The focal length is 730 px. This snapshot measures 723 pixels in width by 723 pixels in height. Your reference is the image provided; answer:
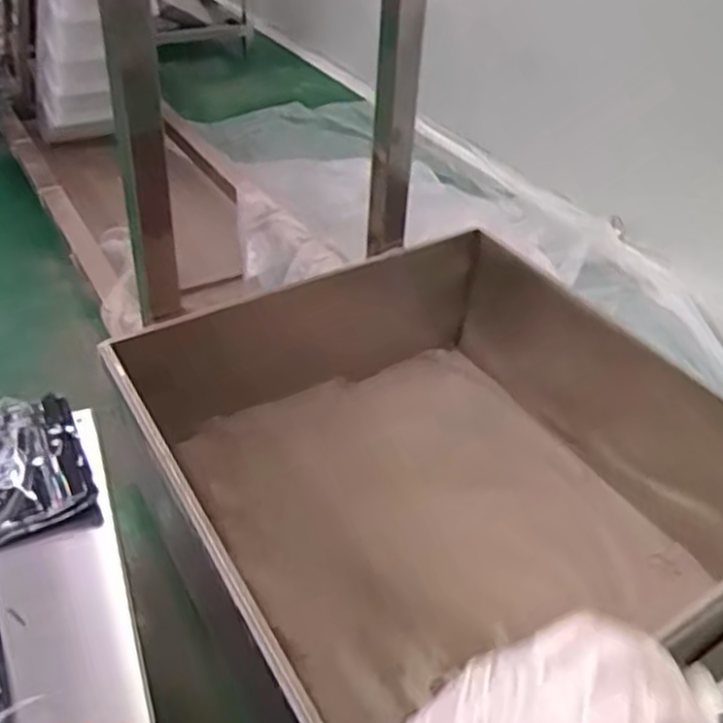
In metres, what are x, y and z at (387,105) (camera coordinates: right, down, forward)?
(0.044, -0.434, 1.206)

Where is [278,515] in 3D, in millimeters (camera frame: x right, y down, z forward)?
(-139, 252, 1235)

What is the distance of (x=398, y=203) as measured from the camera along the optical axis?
1.291 meters

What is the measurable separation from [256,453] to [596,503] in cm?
58.7

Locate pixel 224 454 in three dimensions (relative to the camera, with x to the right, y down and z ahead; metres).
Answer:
(-0.235, 0.157, 1.267)

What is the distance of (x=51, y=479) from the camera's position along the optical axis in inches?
31.84

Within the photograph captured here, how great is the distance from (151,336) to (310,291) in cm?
26.6

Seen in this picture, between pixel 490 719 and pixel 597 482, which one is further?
pixel 597 482

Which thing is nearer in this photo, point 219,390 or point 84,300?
point 219,390

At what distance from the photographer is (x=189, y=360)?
1.177 metres

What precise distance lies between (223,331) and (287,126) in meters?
1.721

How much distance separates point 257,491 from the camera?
1250 mm

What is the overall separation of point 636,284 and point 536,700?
178.6cm

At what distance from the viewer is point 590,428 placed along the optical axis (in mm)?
1348

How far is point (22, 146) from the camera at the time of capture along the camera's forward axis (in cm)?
216.6

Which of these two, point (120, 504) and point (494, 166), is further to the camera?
point (494, 166)

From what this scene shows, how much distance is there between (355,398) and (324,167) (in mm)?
1067

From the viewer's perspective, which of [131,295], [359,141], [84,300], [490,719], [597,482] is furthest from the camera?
[359,141]

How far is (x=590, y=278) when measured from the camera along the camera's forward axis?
189.9 centimetres

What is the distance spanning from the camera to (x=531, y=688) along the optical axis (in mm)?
264

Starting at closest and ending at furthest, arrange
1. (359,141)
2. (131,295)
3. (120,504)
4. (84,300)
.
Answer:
(120,504) → (131,295) → (84,300) → (359,141)

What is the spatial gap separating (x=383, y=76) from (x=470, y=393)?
1.997 feet

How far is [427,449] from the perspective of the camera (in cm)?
131.6
